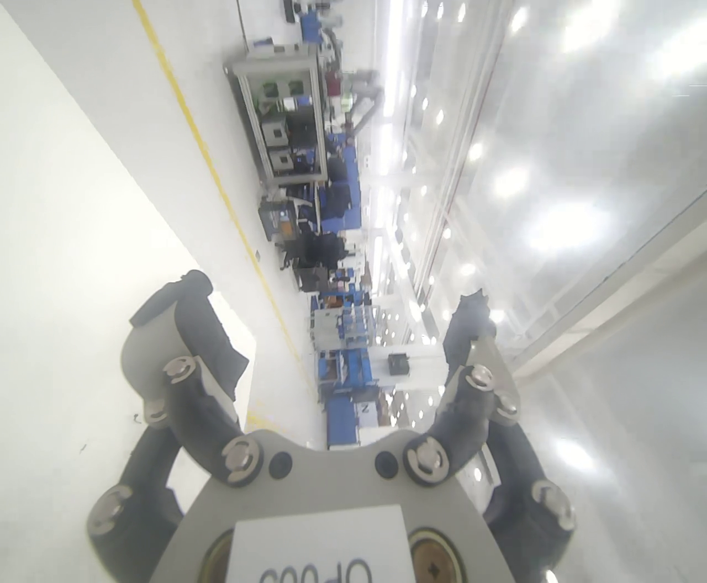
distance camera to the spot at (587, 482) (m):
3.57
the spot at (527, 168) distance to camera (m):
3.71
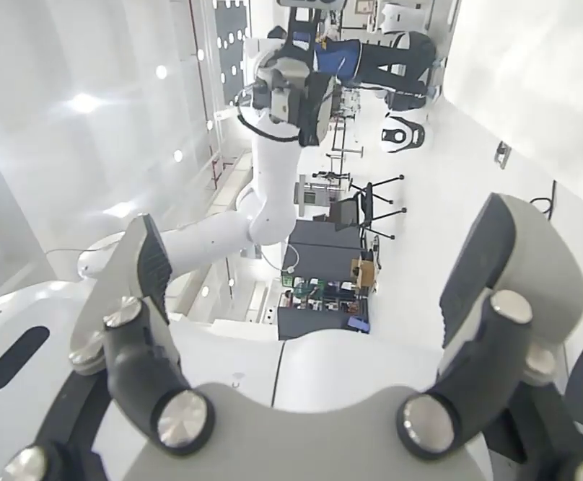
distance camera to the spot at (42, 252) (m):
3.98
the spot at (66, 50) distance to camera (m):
3.60
